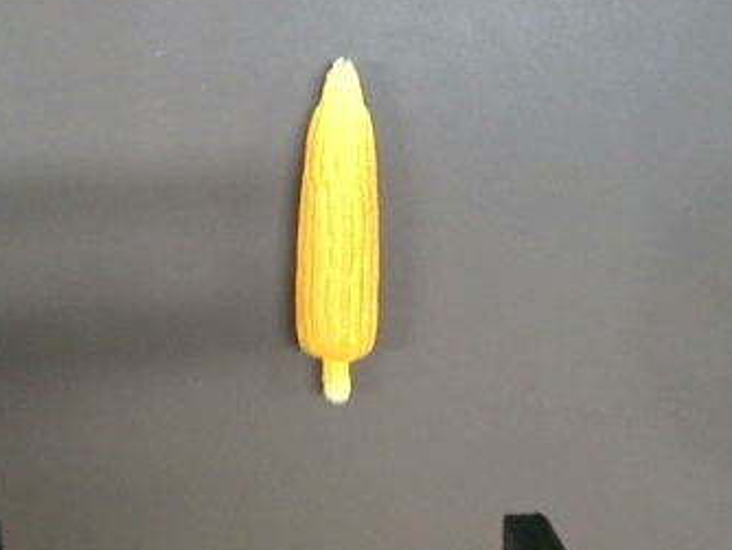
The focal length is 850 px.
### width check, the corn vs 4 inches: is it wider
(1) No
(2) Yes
1

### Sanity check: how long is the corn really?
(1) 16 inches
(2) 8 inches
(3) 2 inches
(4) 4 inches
2

